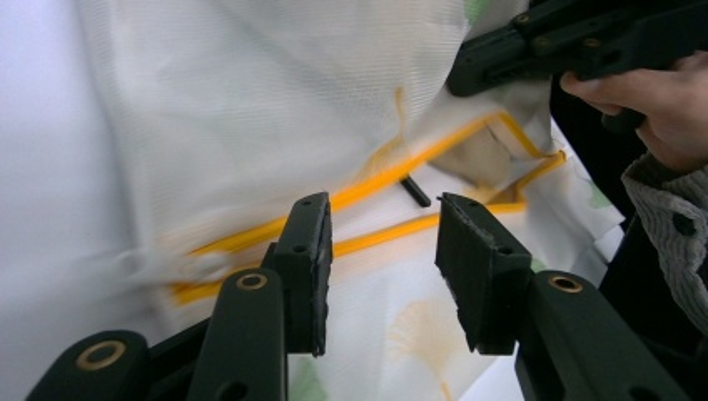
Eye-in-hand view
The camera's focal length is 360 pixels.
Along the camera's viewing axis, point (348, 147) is 162 millimeters out.
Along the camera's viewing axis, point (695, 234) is 230 millimeters out.
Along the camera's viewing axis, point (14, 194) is 95 millimeters out.
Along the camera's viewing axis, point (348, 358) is 129 millimeters out.
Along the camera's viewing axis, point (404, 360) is 144 millimeters out.
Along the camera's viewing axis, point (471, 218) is 88 millimeters out.
